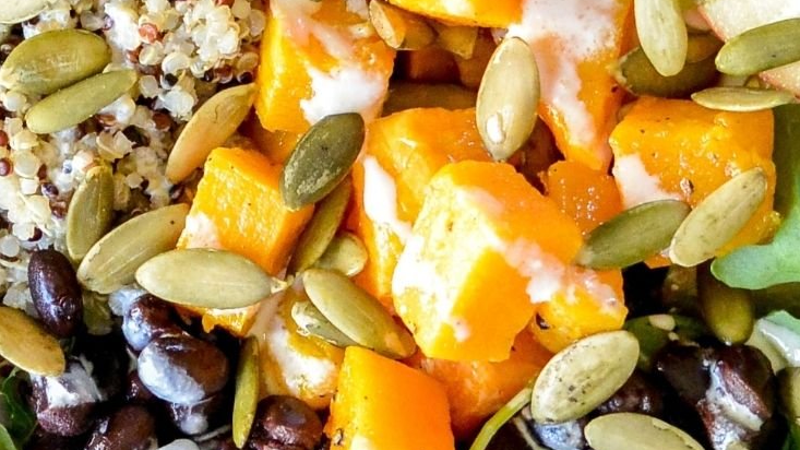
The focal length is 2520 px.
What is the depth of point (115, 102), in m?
0.317
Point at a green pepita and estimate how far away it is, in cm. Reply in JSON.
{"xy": [649, 449], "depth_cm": 30.9}
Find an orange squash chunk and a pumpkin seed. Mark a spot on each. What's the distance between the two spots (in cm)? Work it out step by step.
Orange squash chunk: at (576, 51), depth ≈ 31.4 cm
Pumpkin seed: at (204, 280), depth ≈ 31.2 cm
Gap across the image ≈ 5.4 cm
Depth gap = 31.4 - 31.2 = 0.2 cm
Straight-line distance = sqrt(gap across the image^2 + depth gap^2) = sqrt(5.4^2 + 0.2^2) = 5.4 cm
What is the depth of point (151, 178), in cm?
32.0
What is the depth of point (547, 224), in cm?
30.6
